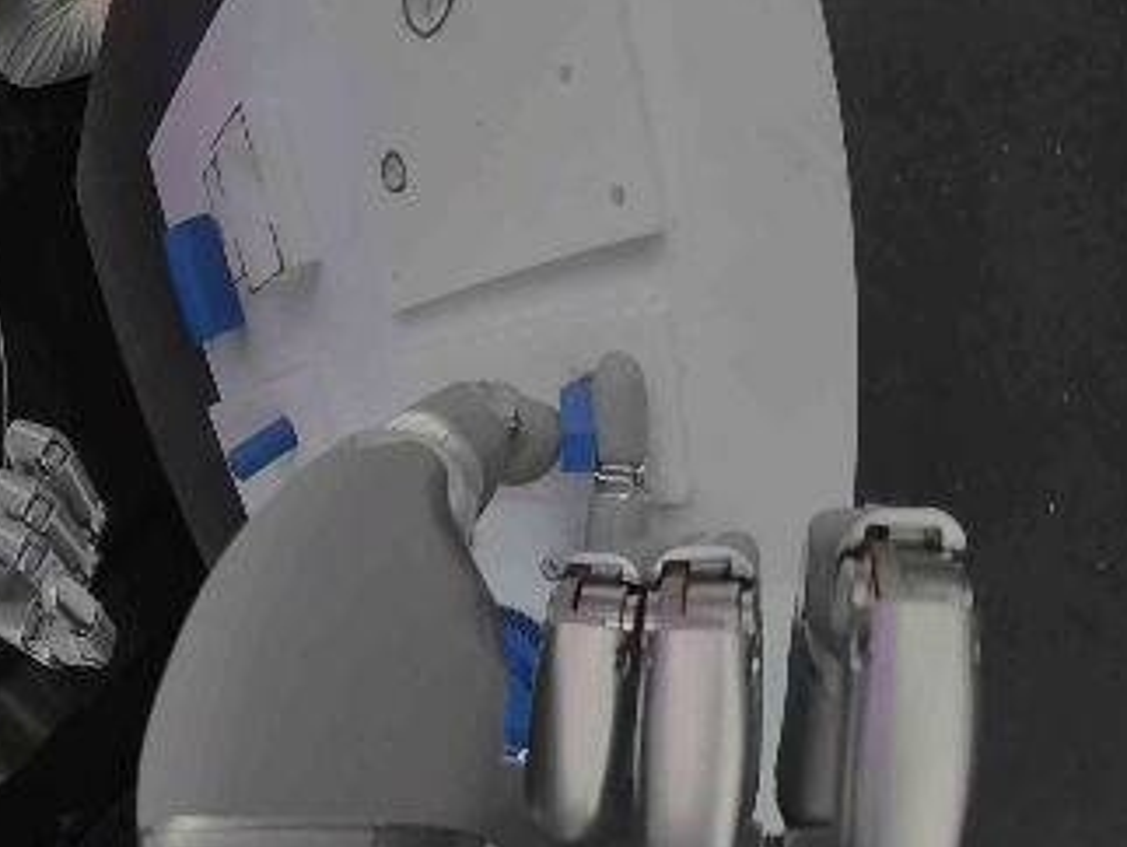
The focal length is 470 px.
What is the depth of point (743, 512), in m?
0.137
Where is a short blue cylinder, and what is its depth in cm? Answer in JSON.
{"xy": [197, 264], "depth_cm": 21.7}
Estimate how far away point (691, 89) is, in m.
0.098
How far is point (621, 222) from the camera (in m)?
0.117
